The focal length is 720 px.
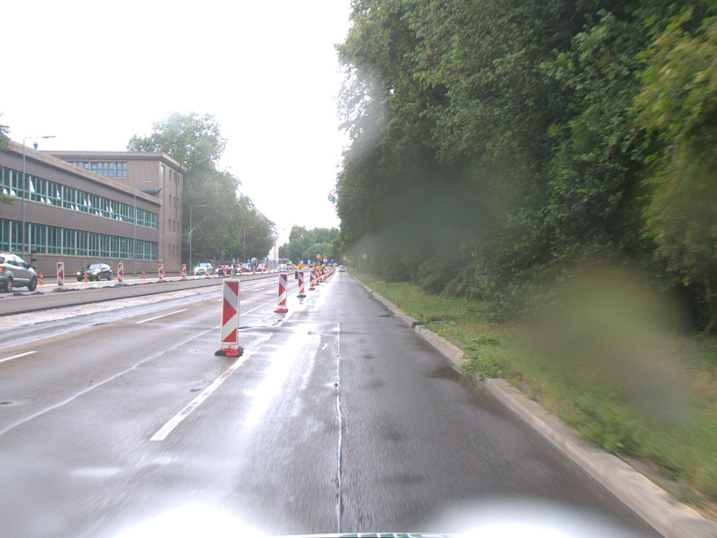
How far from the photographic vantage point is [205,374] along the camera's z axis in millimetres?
10347

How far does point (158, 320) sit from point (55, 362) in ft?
25.9

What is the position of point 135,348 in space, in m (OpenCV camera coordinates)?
(-4.06, 1.37, 13.17)

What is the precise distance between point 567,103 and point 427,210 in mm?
16290

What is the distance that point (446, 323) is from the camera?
56.0 ft

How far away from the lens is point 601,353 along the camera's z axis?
10845mm

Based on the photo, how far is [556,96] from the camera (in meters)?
14.9

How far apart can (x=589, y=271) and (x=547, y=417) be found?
757cm

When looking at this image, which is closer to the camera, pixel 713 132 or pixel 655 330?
pixel 713 132

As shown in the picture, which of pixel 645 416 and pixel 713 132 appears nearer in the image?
pixel 645 416

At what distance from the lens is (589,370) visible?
30.6 ft

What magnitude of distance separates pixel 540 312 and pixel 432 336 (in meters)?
2.32

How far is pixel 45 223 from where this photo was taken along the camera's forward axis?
65.0 meters

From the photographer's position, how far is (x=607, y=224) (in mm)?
13419

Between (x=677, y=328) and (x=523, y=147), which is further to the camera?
(x=523, y=147)

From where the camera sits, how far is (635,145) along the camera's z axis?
1219 centimetres

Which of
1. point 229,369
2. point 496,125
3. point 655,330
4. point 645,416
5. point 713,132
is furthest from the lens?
point 496,125

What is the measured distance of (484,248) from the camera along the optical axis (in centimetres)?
1745

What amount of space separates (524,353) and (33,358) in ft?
25.4

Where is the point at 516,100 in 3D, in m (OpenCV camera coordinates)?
(3.21, -3.26, 14.65)

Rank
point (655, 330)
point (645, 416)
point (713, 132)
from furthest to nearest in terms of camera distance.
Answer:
1. point (655, 330)
2. point (713, 132)
3. point (645, 416)

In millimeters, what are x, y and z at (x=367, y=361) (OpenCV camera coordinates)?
(150, 1478, 12217)

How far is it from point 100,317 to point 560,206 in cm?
1283
